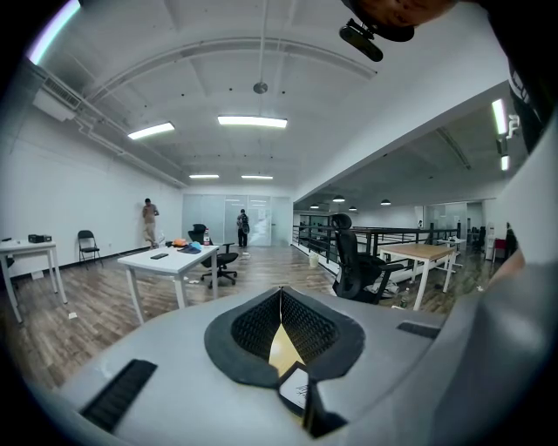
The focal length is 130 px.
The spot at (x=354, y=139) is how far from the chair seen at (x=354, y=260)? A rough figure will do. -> approximately 2.2 m
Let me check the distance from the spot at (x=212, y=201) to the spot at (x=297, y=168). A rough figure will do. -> approximately 4.1 m
